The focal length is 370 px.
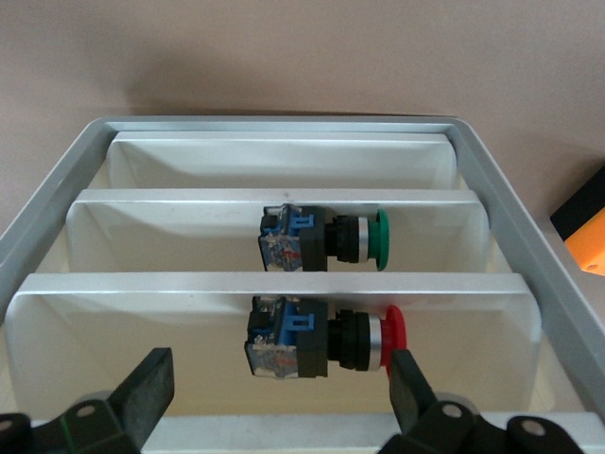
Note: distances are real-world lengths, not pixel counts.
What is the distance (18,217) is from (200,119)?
0.439ft

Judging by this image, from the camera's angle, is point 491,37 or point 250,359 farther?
point 491,37

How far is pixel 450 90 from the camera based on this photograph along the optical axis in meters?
0.266

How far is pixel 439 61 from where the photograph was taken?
0.252 metres

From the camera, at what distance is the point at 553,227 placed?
0.358m

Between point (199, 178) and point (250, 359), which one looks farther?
point (199, 178)

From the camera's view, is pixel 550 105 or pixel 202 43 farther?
pixel 550 105

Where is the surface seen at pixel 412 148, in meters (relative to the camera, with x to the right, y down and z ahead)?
(0.080, -0.061, 0.274)

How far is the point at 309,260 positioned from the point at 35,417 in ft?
0.534

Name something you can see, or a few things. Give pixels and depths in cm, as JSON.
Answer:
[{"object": "green-capped button", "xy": [326, 238], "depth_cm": 22.1}, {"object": "red-capped button", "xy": [326, 336], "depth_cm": 17.9}]

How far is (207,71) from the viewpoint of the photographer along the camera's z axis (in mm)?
262

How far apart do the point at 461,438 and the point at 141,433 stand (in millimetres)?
100

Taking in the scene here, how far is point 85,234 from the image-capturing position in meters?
0.226

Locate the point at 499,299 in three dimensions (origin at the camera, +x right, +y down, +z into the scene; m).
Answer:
(0.097, 0.034, 0.182)

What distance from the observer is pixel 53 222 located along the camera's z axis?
0.683ft

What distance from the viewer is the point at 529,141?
0.293 meters

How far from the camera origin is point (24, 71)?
26.6cm

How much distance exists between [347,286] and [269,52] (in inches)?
6.79
